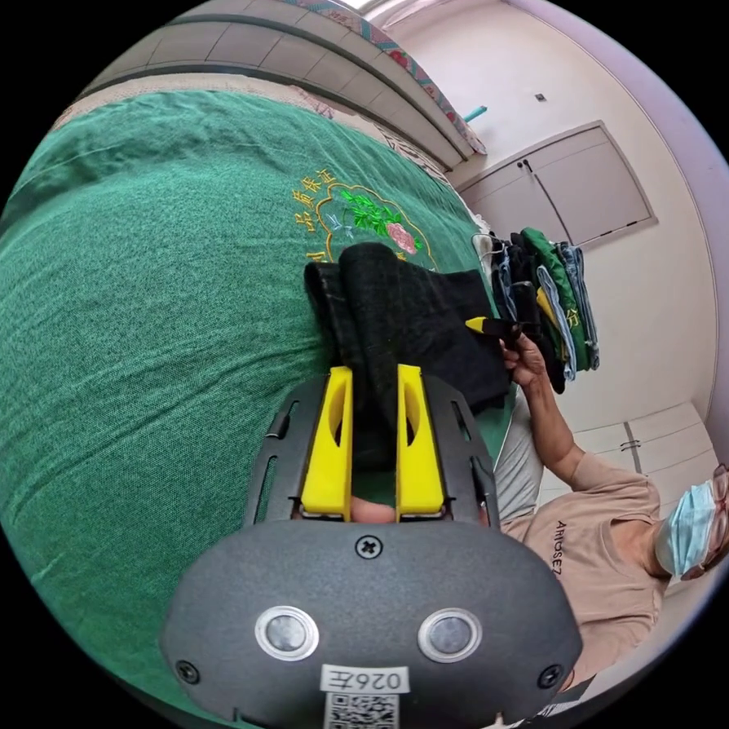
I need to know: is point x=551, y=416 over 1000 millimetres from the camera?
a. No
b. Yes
a.
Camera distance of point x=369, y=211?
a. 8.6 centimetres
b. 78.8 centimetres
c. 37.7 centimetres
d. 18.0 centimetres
c.
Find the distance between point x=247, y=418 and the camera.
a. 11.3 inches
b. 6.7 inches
b.
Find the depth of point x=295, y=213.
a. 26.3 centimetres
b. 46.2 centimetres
a.
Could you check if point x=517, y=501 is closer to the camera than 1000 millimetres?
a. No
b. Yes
b.
